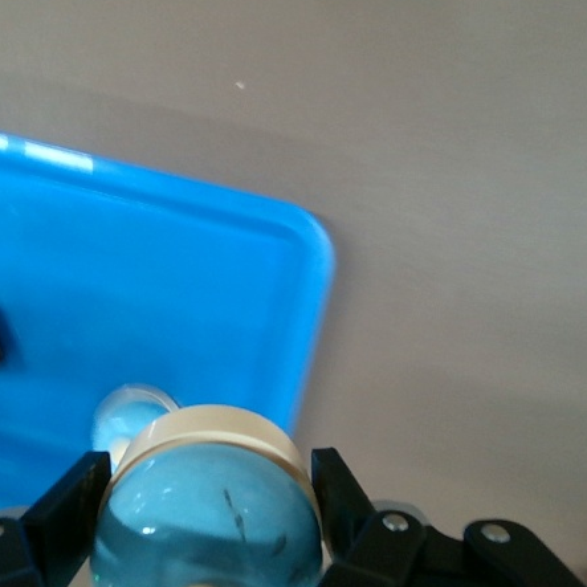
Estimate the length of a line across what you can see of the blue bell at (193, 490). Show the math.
Physical size ≈ 5.1 cm
Endpoints: (107, 490), (313, 490)
Apparent size = 313 - 107 = 206 px
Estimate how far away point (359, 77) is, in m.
0.331
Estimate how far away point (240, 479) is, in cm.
12.0
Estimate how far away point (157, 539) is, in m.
0.112
